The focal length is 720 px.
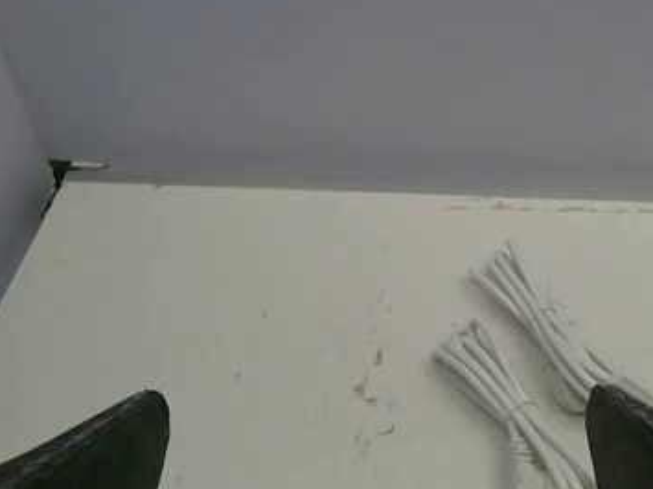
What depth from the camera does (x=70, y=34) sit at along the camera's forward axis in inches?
25.95

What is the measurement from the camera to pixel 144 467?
0.447 feet

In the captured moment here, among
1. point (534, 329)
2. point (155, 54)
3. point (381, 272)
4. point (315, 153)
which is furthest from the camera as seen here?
point (315, 153)

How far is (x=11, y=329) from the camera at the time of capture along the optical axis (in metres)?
0.591

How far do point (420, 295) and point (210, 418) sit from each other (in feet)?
0.644

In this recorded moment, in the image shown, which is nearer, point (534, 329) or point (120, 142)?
point (534, 329)

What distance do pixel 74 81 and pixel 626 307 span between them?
20.93 inches

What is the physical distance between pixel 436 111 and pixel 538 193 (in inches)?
5.32

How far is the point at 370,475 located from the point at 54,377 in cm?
24.8

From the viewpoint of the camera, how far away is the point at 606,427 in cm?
12.7

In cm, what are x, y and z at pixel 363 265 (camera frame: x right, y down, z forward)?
(3.3, 1.9, 62.5)

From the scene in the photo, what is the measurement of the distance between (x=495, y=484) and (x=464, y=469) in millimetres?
23

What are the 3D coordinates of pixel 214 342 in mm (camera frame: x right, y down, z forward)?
(-86, 77, 572)

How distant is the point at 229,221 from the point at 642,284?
37.5cm

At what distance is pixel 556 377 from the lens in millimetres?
530

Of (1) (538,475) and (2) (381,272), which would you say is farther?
(2) (381,272)

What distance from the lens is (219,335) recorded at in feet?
1.891

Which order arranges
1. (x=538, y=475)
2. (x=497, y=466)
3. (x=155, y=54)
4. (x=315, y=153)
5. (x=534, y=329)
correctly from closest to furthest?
(x=538, y=475) < (x=497, y=466) < (x=534, y=329) < (x=155, y=54) < (x=315, y=153)

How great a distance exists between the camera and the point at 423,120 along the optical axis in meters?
0.678

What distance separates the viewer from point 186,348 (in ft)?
1.865

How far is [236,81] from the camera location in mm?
673

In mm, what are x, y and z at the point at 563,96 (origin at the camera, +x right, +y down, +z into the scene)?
(218, -136, 644)
